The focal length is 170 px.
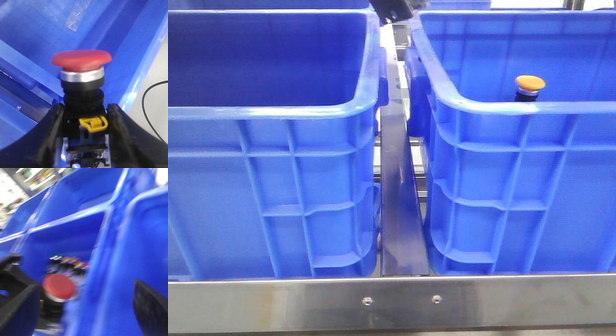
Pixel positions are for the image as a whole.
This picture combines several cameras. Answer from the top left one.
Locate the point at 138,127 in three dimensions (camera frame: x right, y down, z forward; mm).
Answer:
(29, 23, 92)

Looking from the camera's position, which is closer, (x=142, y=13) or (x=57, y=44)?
(x=57, y=44)

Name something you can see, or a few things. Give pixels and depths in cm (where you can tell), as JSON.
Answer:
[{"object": "red button", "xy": [81, 60], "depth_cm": 10.5}, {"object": "black cable", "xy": [161, 82]}]

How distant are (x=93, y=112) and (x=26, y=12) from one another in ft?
1.154

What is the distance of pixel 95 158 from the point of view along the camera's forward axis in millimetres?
118

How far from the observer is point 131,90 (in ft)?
0.739

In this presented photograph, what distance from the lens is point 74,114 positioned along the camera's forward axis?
0.116m

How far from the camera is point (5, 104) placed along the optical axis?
18.3 cm

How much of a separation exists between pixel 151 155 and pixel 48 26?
15.01 inches

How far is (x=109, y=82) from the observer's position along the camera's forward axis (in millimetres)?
320

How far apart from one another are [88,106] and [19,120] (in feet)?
0.336

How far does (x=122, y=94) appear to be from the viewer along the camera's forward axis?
0.224 m

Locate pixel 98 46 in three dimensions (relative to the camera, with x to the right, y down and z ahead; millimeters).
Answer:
(36, -92, 416)

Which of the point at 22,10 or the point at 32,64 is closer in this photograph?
the point at 32,64

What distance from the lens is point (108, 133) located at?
11.7 cm

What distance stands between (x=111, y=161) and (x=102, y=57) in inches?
2.58

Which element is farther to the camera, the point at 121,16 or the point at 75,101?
the point at 121,16

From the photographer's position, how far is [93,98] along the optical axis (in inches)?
4.54
